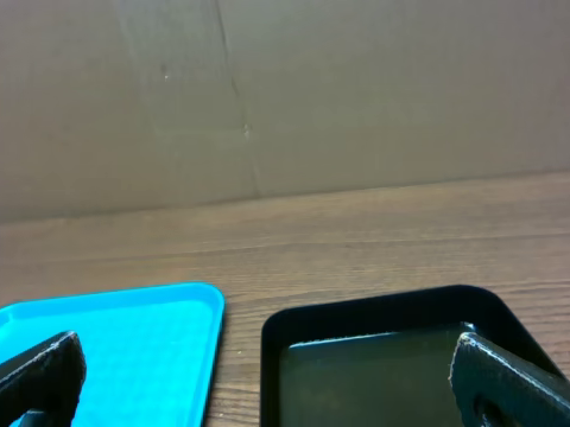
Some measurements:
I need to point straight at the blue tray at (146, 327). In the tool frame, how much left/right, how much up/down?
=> You'd move 12.6cm left and 20.4cm down.
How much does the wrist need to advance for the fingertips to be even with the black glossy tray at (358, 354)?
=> 16.9cm more.
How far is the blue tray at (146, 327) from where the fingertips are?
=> I'd put it at 33.9cm.
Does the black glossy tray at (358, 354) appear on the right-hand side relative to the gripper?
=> yes
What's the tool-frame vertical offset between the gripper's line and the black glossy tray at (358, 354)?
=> I'd say 16.7cm down.
